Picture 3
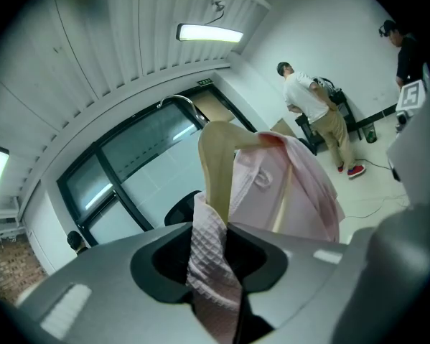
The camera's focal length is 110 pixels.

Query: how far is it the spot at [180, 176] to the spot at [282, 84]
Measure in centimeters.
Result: 262
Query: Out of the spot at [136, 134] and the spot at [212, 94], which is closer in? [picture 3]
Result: spot at [136, 134]
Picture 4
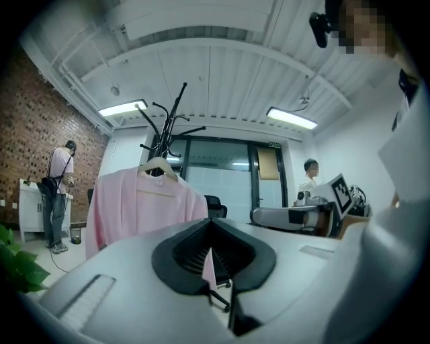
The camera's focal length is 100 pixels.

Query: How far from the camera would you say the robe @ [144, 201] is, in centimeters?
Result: 32
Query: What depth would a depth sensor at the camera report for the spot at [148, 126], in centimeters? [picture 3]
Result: 151
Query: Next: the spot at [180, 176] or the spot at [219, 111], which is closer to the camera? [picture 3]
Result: spot at [180, 176]
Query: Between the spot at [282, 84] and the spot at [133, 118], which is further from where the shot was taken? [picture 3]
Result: spot at [282, 84]
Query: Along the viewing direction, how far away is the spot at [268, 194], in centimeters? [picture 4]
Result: 220
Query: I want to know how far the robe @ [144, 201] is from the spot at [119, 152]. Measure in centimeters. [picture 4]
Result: 272
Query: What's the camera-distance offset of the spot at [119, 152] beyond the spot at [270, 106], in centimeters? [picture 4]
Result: 28
